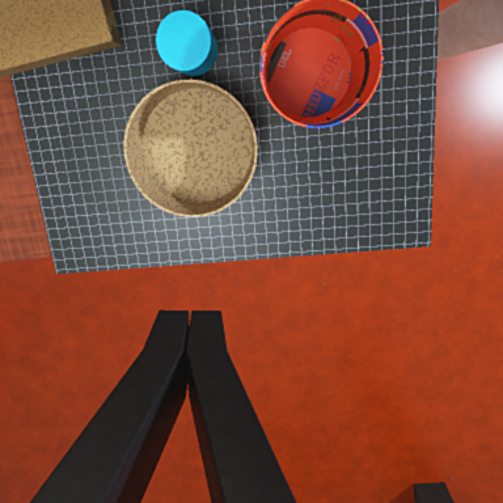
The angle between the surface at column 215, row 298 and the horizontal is 0°.
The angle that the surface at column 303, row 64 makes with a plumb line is 90°.
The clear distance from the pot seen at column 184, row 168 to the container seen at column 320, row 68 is 0.019 meters.
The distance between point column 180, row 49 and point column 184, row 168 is 0.100 meters.
